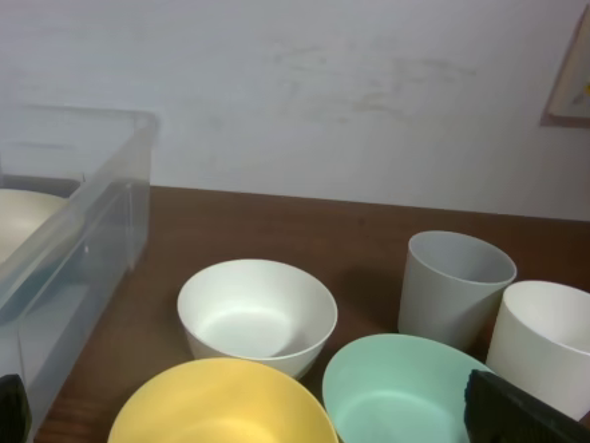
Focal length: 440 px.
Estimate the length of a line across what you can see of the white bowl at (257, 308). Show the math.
True span ≈ 11.7 cm
Edges: (178, 298), (333, 328)
Span in pixels = √((333 - 178)² + (328 - 298)²) = 158 px
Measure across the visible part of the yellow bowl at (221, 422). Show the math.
True span ≈ 11.6 cm
Edges: (115, 420), (328, 420)
Span in pixels = 328 - 115 = 213 px
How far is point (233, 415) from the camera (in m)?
0.28
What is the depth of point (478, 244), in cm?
35.2
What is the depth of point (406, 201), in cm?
60.6
